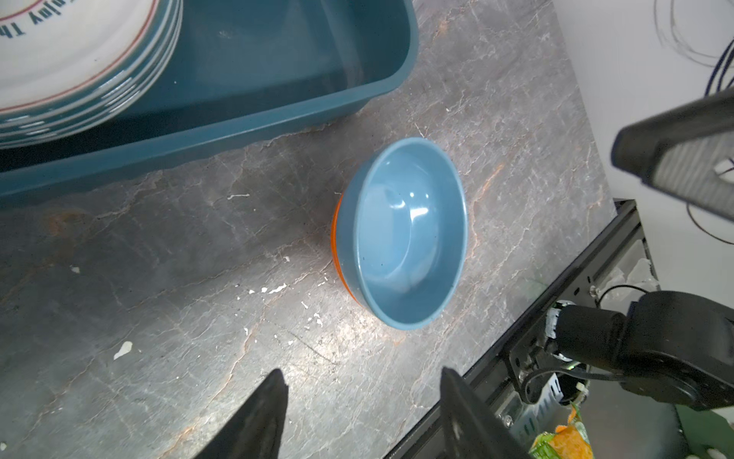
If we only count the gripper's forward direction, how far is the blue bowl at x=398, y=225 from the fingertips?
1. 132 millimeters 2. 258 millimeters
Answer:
1
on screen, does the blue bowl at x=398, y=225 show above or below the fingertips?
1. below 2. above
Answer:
2
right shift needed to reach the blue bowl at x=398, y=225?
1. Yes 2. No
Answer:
1
